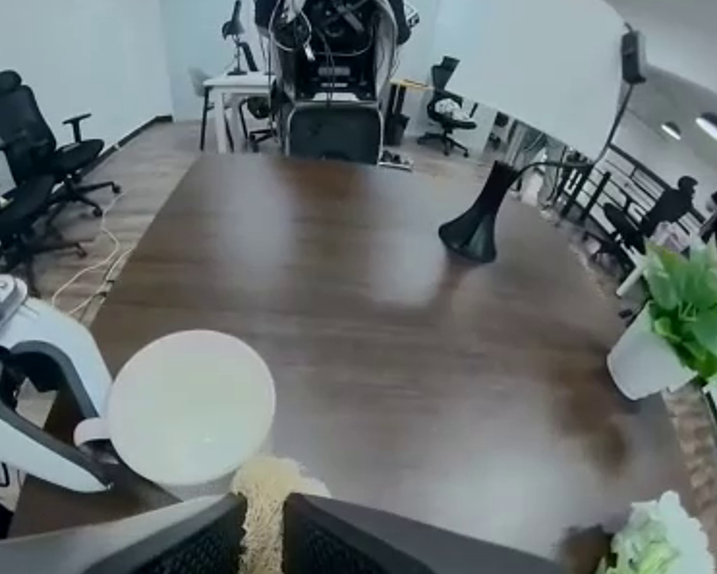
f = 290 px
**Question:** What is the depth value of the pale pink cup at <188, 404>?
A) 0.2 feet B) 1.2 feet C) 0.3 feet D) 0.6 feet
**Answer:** C

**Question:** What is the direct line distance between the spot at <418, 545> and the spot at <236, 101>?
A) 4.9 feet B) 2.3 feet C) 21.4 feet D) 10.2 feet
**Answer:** D

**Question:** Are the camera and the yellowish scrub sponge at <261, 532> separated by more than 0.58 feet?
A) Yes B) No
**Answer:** B

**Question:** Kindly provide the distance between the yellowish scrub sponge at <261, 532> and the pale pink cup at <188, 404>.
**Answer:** 0.2 feet

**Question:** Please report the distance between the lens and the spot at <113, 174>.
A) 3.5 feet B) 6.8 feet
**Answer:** B

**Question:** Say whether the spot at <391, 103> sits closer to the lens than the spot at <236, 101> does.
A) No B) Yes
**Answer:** A

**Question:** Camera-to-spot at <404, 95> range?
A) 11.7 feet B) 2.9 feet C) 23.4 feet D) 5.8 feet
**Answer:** A

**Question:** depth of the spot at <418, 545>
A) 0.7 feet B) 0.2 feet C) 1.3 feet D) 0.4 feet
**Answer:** B

